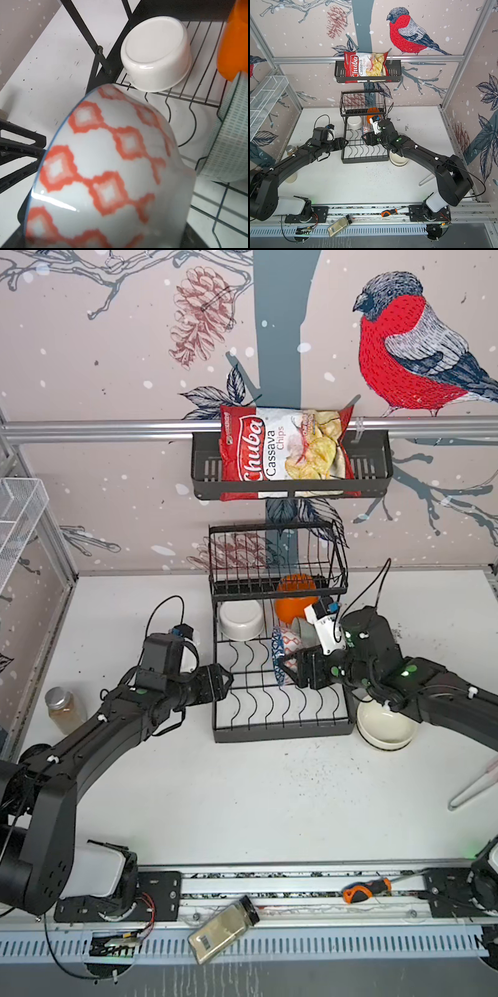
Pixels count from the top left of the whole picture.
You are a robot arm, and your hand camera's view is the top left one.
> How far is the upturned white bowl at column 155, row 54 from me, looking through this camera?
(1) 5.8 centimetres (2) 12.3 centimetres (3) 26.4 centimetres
(3)
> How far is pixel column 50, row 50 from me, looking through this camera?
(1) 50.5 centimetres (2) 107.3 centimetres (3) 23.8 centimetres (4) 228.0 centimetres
(1)
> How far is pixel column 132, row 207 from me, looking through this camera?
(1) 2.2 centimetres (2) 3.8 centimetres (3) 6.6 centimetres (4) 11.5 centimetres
(3)
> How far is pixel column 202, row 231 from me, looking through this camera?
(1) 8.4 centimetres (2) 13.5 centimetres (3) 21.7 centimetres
(3)
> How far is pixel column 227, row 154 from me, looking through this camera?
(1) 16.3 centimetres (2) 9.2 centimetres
(1)
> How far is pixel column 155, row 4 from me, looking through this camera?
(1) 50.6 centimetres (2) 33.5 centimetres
(2)
